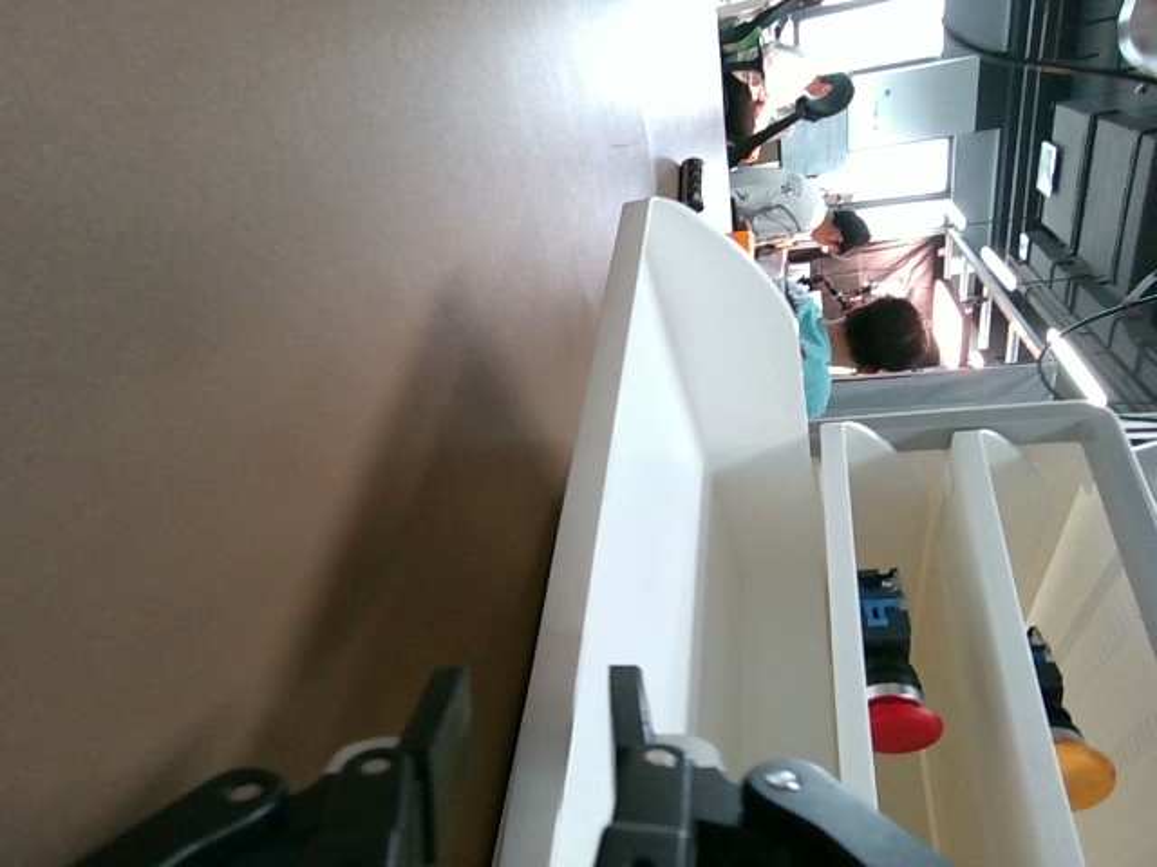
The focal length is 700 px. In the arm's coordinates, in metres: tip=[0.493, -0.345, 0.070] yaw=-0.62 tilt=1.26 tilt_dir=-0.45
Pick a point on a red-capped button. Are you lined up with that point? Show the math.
Red-capped button: at (906, 727)
Going straight down, the gripper lands at: (272, 683)
Gap right in the picture ≈ 0.170 m
Gap up in the picture ≈ -0.051 m
Picture right, in the arm's axes = (cos(yaw), sin(yaw)) = (cos(-0.62), sin(-0.62)) = (0.814, -0.581)
Picture up, in the arm's axes = (-sin(yaw), cos(yaw)) = (0.581, 0.814)
Move = gap right × picture right + gap up × picture up = 0.170 × (0.814, -0.581) + (-0.051) × (0.581, 0.814) = (0.109, -0.140) m
Goal = tip + move = (0.493, -0.345) + (0.109, -0.140) = (0.602, -0.485) m
Length of the move = √(0.109² + (-0.140)²) = 0.177 m
Lined up (within 0.02 m)? 0.177 ≥ 0.02, so no
